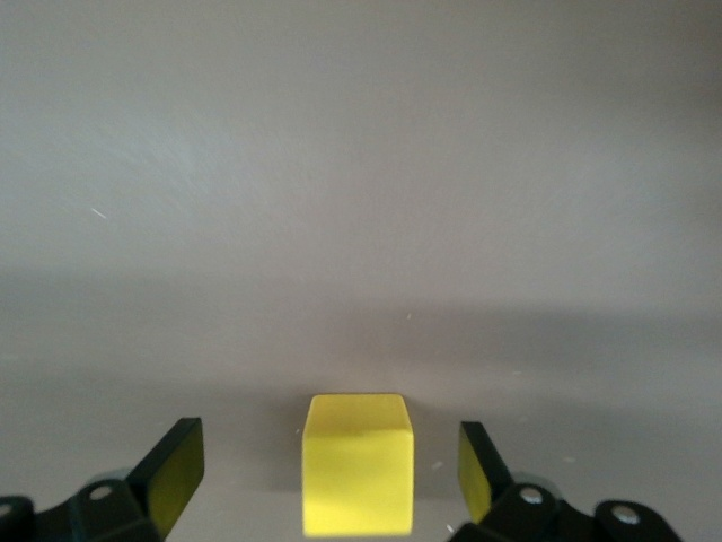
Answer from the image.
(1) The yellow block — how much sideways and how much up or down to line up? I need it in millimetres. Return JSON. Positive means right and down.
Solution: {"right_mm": 8, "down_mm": 37}
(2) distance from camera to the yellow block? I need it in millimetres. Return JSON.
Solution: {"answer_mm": 197}
